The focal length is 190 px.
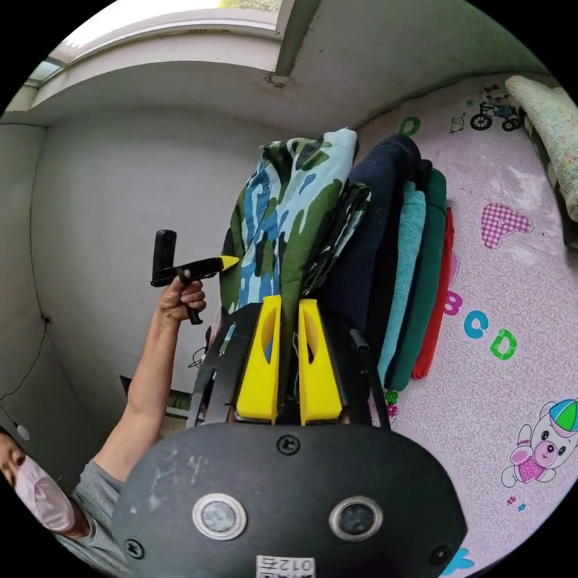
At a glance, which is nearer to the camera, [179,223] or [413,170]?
[413,170]

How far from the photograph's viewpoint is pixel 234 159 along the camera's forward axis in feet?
3.357

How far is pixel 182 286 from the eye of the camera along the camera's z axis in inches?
13.14

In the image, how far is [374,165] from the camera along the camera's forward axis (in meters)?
0.207

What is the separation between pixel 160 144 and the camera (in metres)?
0.826

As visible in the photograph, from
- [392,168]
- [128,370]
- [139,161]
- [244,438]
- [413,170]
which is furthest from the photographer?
[128,370]

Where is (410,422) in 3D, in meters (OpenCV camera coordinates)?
(0.245, 0.265, 0.282)

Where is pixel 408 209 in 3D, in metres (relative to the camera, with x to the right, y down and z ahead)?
(0.180, -0.121, 0.244)

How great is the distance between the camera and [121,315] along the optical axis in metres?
1.281

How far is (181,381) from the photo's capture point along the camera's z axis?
1.759 m

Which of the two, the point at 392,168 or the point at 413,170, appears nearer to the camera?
the point at 392,168

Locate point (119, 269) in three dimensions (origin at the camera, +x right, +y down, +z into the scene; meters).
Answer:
(-1.273, -0.157, 1.105)

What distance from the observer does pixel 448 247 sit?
29.8cm

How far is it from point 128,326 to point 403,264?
1.976 meters

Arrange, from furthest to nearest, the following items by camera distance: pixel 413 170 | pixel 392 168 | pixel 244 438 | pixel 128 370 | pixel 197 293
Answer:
1. pixel 128 370
2. pixel 197 293
3. pixel 413 170
4. pixel 392 168
5. pixel 244 438

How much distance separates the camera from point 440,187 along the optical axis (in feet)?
0.876

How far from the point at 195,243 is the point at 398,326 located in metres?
1.299

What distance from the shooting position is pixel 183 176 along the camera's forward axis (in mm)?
979

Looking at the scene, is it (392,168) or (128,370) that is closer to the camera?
(392,168)

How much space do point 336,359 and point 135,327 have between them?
6.302 feet

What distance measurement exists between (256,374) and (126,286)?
1677 millimetres

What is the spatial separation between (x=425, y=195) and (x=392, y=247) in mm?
163

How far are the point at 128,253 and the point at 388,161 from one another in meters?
1.556
